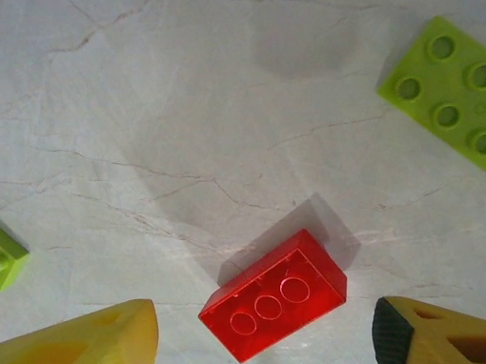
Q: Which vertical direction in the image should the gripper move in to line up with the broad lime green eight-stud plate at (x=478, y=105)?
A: Up
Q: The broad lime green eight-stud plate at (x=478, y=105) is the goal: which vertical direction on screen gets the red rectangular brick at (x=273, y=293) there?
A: Up
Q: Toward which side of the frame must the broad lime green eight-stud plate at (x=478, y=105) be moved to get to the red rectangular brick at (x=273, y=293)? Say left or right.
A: Left
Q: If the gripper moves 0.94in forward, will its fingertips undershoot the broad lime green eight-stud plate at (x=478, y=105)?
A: Yes
